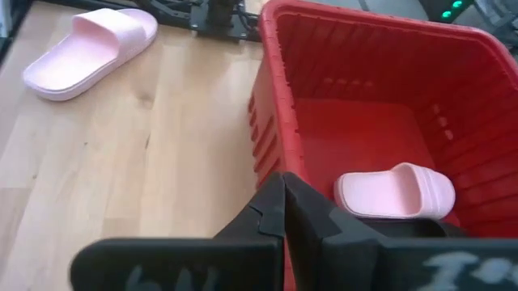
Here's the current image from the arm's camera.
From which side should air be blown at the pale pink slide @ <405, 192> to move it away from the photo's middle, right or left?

Left

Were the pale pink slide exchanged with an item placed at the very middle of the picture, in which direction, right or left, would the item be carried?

Right

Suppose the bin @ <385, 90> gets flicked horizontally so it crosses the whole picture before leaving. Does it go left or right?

Left

